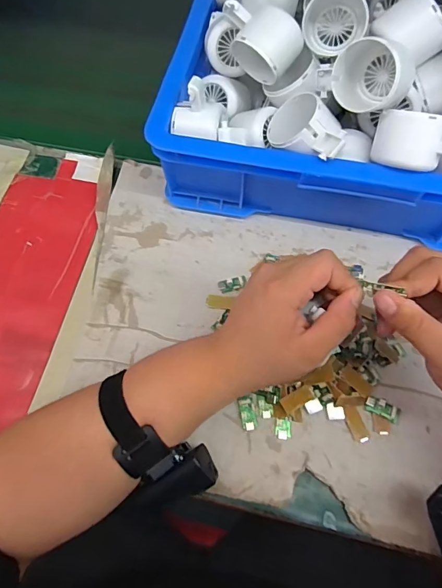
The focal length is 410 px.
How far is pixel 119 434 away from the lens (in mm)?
331

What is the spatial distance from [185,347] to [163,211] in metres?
0.20

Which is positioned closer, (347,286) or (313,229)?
(347,286)

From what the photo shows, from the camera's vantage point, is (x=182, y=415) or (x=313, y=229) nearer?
(x=182, y=415)

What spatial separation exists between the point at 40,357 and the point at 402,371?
0.37 m

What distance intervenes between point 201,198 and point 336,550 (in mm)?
421

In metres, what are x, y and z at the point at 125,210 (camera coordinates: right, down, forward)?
(-0.116, -0.103, 0.490)

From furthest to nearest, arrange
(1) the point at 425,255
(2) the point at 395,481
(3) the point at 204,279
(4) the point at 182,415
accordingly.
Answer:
(3) the point at 204,279 > (2) the point at 395,481 > (4) the point at 182,415 > (1) the point at 425,255

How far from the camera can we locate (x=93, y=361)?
43.1cm

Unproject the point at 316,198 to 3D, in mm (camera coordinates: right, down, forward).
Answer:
(110, -112, 475)

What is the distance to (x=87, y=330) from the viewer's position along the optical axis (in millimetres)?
439

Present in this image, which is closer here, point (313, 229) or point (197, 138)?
point (197, 138)

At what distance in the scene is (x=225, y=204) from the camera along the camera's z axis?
0.47 meters

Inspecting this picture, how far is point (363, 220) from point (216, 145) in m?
0.20

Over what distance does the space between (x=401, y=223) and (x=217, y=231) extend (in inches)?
8.23

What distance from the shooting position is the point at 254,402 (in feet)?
1.35

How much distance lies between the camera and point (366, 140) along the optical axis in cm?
39.0

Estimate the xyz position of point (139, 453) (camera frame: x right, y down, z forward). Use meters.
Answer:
(-0.063, 0.122, 0.332)

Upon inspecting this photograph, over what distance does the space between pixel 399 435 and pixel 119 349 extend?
0.930 ft

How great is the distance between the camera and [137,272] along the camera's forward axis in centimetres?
46.3

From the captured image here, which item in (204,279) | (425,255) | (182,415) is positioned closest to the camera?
(425,255)

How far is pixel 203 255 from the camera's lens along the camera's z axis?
46.9 cm

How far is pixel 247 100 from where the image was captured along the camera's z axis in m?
0.45
